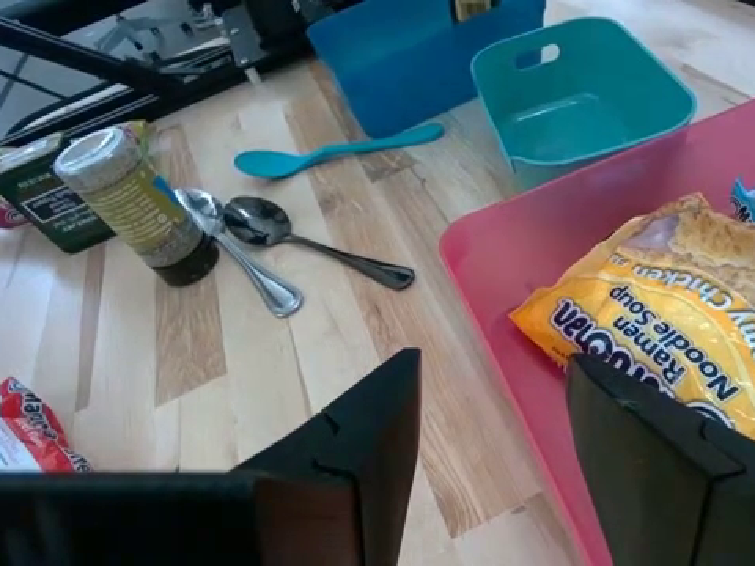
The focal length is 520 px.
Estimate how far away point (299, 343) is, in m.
0.309
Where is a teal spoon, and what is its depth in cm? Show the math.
Pixel: (261, 164)
Edges: (239, 168), (439, 137)
Apparent size = sqrt((439 - 239)^2 + (168 - 137)^2) = 202 px
Physical size ≈ 17.1 cm
Depth = focal length * physical size / apparent size = 520 * 17.1 / 202 = 44.0 cm
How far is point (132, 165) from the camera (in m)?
0.312
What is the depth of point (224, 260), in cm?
37.9
